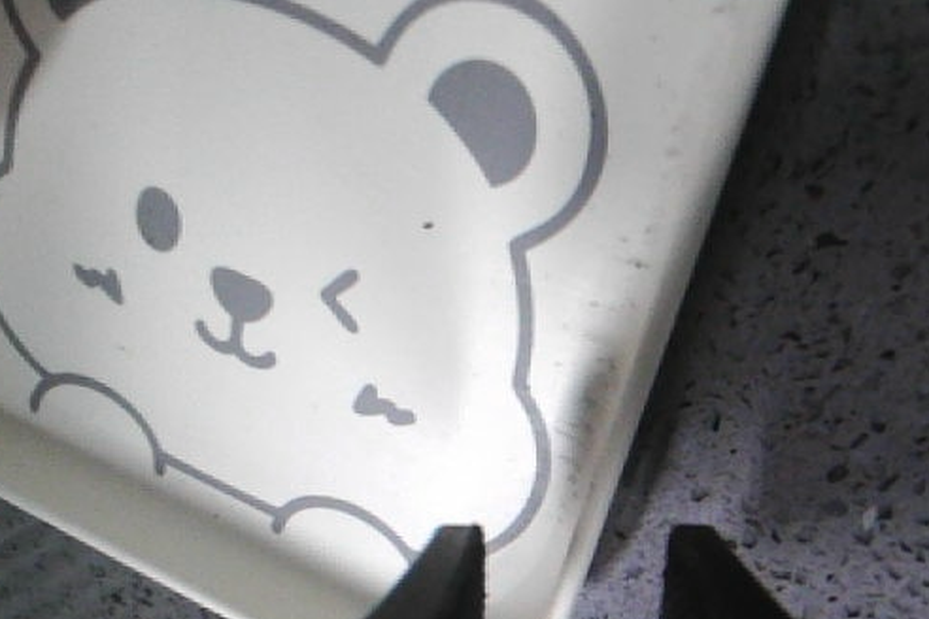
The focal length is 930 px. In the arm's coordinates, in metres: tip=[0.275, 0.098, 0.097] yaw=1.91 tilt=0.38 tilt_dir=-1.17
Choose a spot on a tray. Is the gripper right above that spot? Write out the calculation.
Tray: at (340, 216)
Going straight down, the gripper lands at: (632, 514)
Error right in the image ≈ -0.049 m
Error up in the image ≈ 0.039 m
Image right, in the arm's axes = (cos(yaw), sin(yaw)) = (cos(1.91), sin(1.91)) = (-0.333, 0.943)
Image up, in the arm's axes = (-sin(yaw), cos(yaw)) = (-0.943, -0.333)
Move = error right × image right + error up × image up = -0.049 × (-0.333, 0.943) + 0.039 × (-0.943, -0.333) = (-0.020, -0.059) m
Target = tip + move = (0.275, 0.098) + (-0.020, -0.059) = (0.255, 0.039) m
Distance to move = √((-0.020)² + (-0.059)²) = 0.062 m
Lined up (within 0.02 m)? 0.062 ≥ 0.02, so no
